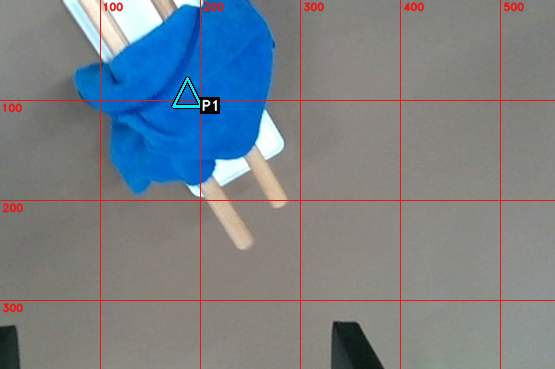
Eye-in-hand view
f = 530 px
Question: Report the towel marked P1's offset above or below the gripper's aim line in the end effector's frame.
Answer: It's 7.3 centimetres up.

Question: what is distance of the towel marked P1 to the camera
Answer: About 36.6 centimetres from the camera.

